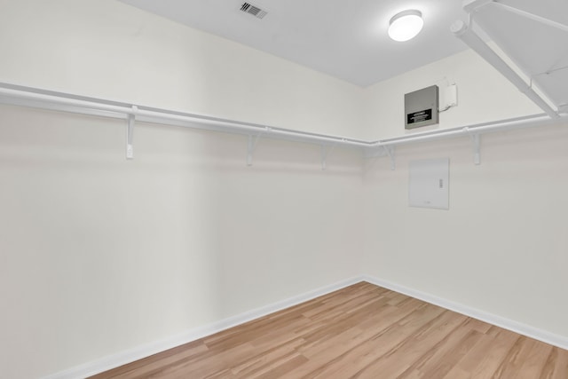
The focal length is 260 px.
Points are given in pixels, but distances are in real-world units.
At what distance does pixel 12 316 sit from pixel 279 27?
8.27ft

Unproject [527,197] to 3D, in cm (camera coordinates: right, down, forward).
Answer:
(193, 6, 210)

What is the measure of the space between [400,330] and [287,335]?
920mm

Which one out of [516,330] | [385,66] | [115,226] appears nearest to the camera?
[115,226]

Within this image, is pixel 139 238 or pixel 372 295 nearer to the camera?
pixel 139 238

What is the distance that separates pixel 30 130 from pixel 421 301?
3.41 m

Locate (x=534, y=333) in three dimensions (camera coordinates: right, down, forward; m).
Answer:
(1.94, 1.11, 2.04)

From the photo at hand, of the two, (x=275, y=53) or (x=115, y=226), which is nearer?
(x=115, y=226)

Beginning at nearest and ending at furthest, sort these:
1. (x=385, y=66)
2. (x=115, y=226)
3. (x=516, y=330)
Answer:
(x=115, y=226) < (x=516, y=330) < (x=385, y=66)

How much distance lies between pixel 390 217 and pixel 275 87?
6.26 feet

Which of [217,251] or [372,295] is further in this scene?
[372,295]

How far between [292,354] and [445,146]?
90.9 inches

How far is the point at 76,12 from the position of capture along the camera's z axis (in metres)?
1.62

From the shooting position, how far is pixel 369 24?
2016 millimetres

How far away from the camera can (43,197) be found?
1.53m

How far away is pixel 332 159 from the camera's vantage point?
2965 mm

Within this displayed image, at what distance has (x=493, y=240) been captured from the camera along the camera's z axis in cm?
227

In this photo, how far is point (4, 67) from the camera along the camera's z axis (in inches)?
56.9

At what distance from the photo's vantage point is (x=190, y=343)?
197cm

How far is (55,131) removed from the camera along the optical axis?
61.6 inches

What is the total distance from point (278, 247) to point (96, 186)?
152 centimetres

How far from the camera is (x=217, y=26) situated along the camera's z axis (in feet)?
6.70

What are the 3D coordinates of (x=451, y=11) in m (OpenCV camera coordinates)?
(1.18, -1.25, 1.86)
